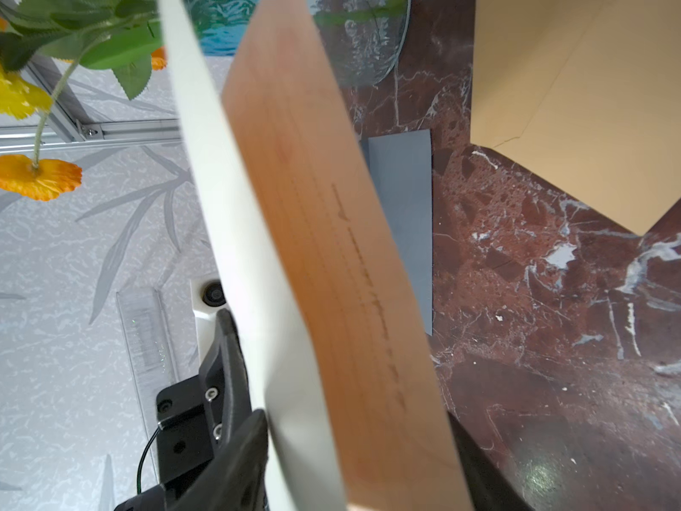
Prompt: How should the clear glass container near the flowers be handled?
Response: Gently, without knocking or squeezing it hard.

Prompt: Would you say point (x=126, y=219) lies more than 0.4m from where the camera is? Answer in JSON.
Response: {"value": true}

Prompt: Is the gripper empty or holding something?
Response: The gripper is holding a flat piece that looks like paper or card.

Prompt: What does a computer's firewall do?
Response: Filters network traffic to block unwanted connections.

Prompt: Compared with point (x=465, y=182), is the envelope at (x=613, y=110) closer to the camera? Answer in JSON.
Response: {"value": true}

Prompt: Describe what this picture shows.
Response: A black gripper holds a flat white and brown paper item over a reddish-brown marbled surface, with a tan envelope, a flat grey item, a clear glass container and yellow and orange flowers nearby.

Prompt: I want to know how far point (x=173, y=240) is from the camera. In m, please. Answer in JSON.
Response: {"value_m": 0.640}

